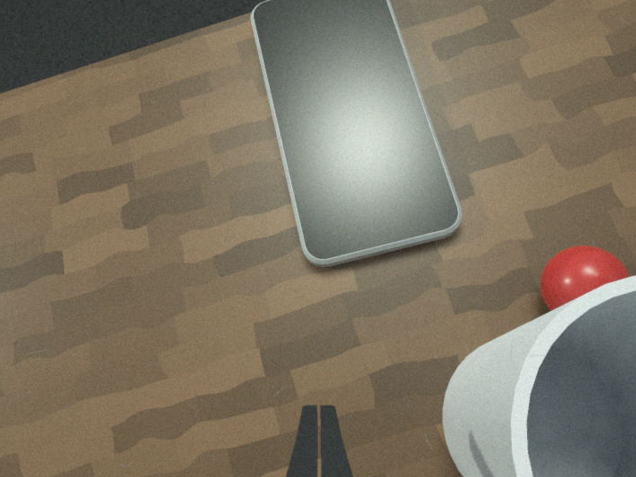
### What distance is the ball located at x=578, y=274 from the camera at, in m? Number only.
0.187

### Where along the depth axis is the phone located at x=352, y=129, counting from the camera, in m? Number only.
0.241

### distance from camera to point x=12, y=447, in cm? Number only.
22.2

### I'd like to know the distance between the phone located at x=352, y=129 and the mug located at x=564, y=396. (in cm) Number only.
14.8

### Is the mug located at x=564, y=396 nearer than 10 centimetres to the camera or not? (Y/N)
N

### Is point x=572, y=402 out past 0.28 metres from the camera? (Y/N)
N

